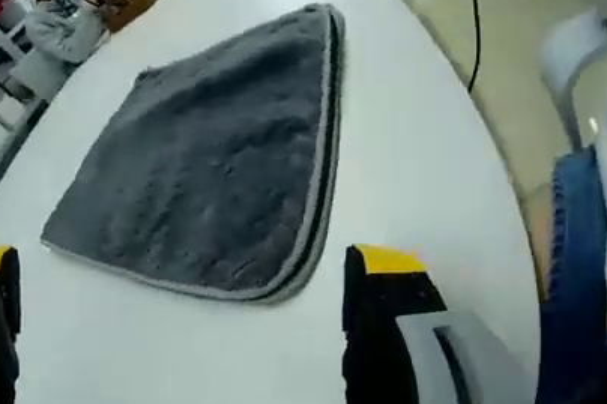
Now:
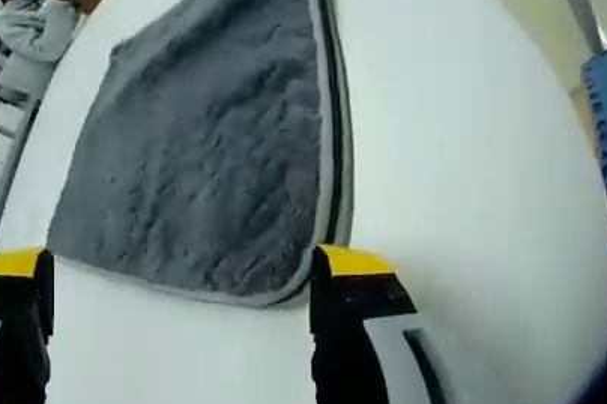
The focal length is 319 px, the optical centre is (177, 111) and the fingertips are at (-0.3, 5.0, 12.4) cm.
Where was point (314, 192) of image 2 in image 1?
[300, 217]
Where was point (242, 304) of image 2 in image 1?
[229, 298]
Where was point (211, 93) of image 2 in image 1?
[230, 131]
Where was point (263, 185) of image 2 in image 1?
[263, 207]
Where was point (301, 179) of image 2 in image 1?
[293, 206]
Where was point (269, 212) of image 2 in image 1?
[263, 227]
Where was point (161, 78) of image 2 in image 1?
[185, 110]
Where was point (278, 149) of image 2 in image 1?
[279, 183]
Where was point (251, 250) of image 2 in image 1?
[244, 254]
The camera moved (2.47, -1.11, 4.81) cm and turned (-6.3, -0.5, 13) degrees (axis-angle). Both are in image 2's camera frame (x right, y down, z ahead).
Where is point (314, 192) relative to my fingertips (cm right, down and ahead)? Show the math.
Match in image 1: (300, 217)
Lens distortion: noticeable, but triangulation still works here
Without the rotation = (300, 217) rotated by (6.3, 0.5, -13) degrees = (316, 150)
Parallax in y = 150 − 192 = -42 px
Pixels from centre = 150 − 111 = 39 px
Depth = (focal length × move down − pixels from centre × move ahead) ÷ parallax = (319 × (-1.11) − 39 × 4.81) ÷ (-42) = (-354.09 − 187.59) ÷ (-42) = -541.68 ÷ (-42) = 12.9 cm
Right of the camera ≈ 6.1 cm
Down from the camera ≈ 3.6 cm
Offset = (right, down, depth) − fingertips = (6.1, 3.6, 12.9) − (-0.3, 5.0, 12.4) = (6.4, -1.4, 0.5) cm
Between the fingers? no
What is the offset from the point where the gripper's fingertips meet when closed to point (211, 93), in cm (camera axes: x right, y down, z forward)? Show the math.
Match in image 1: (230, 131)
Lens distortion: too large to triangulate
Depth by eye ≈ 24.4 cm
Right of the camera = (x − centre x) × depth ÷ focal length = (211 − 177) × 24.4 ÷ 319 = 2.6 cm
Down from the camera = (y − centre y) × depth ÷ focal length = (93 − 111) × 24.4 ÷ 319 = -1.4 cm
Offset = (right, down, depth) − fingertips = (2.6, -1.4, 24.4) − (-0.3, 5.0, 12.4) = (2.9, -6.4, 12.0) cm
Between the fingers? no
